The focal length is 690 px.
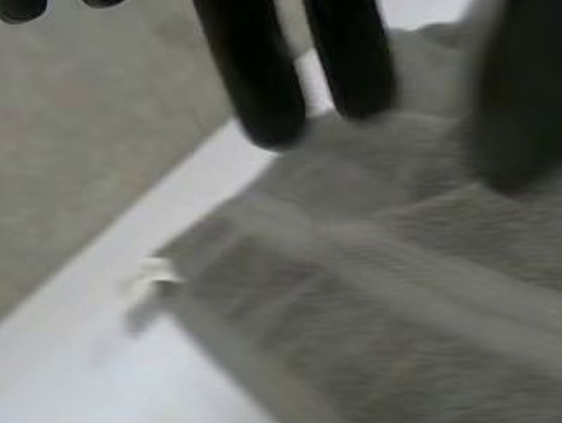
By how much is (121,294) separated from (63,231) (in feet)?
0.580

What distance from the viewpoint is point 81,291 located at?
1.901 ft

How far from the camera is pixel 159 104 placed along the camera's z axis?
69.8cm

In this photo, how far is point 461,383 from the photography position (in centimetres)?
25.1

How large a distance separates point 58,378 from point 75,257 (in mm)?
220

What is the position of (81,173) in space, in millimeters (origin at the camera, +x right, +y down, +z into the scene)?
(-192, -36, 666)

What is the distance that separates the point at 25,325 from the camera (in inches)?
23.42

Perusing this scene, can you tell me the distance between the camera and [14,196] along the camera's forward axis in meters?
0.639

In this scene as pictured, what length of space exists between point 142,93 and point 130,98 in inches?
0.54

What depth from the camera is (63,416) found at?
1.356ft

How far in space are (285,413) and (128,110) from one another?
17.96 inches

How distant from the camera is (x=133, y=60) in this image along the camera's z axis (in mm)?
680

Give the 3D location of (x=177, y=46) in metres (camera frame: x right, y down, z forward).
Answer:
(-0.105, -0.169, 0.701)

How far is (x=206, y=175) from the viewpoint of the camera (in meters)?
0.644

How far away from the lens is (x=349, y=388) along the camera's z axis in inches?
11.15

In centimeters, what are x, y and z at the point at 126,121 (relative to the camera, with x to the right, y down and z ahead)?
(-15.2, -8.9, 68.3)

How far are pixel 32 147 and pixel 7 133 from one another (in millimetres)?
24

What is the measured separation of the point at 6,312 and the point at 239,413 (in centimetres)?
40.6
